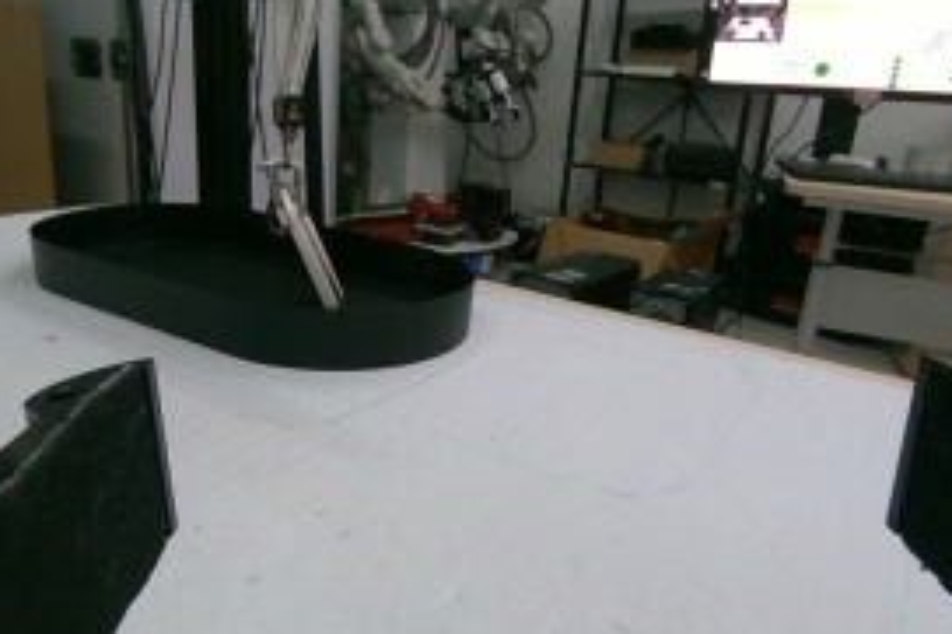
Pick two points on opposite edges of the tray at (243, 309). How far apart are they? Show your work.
Real span ≈ 25.3 cm
Opposite edges: (33, 241), (468, 331)
Span in pixels = √((468 - 33)² + (331 - 241)²) = 444 px
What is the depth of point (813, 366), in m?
0.407
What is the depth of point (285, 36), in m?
0.393
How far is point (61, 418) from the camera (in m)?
0.073
